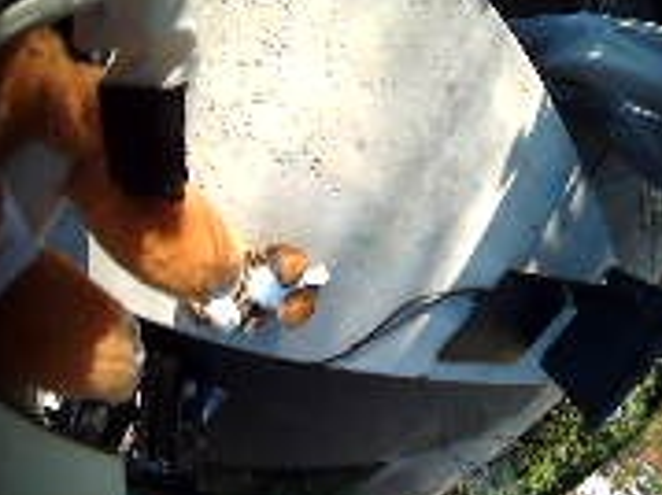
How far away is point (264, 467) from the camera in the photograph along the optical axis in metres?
1.582

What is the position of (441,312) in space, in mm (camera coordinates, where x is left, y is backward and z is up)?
(-198, -477, -122)

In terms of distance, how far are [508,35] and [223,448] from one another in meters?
2.049

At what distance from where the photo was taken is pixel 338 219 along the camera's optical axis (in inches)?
13.61

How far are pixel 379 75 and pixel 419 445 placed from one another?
8.509 feet

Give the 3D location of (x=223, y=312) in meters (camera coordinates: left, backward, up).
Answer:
(0.114, -0.292, -0.065)

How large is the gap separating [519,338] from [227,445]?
1.643 metres

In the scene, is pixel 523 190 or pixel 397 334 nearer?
pixel 523 190

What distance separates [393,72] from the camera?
0.894 feet

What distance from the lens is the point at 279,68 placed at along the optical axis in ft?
0.837

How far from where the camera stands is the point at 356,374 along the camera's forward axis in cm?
131.6

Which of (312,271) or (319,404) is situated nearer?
(312,271)

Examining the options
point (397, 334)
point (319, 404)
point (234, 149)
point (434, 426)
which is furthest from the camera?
point (434, 426)

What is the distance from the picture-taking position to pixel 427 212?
364 mm

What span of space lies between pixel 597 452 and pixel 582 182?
4.857m

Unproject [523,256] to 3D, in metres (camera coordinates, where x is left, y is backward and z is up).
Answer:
(-0.369, -0.454, -0.019)

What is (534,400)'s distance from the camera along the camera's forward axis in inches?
91.93

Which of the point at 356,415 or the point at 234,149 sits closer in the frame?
the point at 234,149

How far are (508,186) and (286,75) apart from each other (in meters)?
0.353

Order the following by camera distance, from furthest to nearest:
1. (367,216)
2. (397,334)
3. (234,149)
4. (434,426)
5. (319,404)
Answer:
(434,426), (319,404), (397,334), (367,216), (234,149)

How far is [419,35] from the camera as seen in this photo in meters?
0.255

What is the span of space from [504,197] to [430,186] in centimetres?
14.6

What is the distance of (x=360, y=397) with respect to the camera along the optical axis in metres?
1.411
